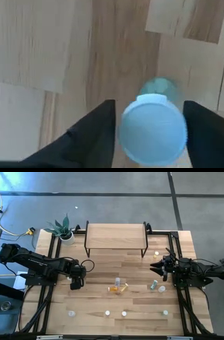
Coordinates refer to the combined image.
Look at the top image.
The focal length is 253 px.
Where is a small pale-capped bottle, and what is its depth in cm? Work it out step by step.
Location: (152, 130)
Edges: (153, 94), (153, 166)
Size in the image = 166 - 94 = 72 px
Real size ~ 2.7 cm
Distance = focal length * real size / size in the image = 253 * 2.7 / 72 = 9.5 cm
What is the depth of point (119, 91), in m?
0.168
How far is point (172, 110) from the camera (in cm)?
9.1
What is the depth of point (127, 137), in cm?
9.4
